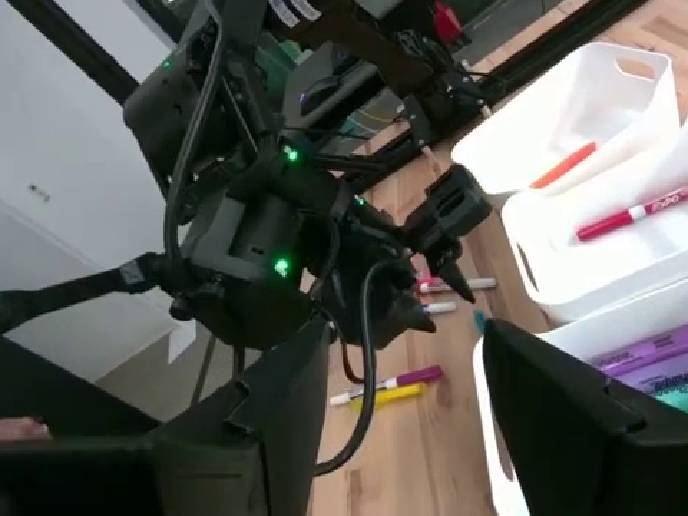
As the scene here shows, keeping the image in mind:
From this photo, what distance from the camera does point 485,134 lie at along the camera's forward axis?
1.702 ft

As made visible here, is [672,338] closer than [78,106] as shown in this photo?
Yes

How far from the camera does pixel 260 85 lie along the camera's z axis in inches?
10.44

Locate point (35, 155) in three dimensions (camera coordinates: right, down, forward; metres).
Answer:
(-1.673, -0.556, 2.589)

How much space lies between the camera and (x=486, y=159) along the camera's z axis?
0.53 metres

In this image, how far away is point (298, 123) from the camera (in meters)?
1.07

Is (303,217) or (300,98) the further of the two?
(300,98)

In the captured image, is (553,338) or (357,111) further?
(357,111)

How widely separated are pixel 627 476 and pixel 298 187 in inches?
9.69

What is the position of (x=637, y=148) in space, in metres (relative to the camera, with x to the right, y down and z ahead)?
(0.266, -0.099, 0.406)

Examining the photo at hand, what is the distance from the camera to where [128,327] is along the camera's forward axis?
3.06 m

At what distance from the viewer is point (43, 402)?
1.80m

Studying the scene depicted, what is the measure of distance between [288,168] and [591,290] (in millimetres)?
209

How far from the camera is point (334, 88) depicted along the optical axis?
3.422 ft

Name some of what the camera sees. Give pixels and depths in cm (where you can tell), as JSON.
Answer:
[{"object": "orange marker", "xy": [562, 165]}, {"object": "red marker", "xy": [660, 202], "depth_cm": 38.3}]

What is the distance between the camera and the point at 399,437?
422 millimetres

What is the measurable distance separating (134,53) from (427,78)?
273.9 cm

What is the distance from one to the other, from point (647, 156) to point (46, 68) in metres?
2.90
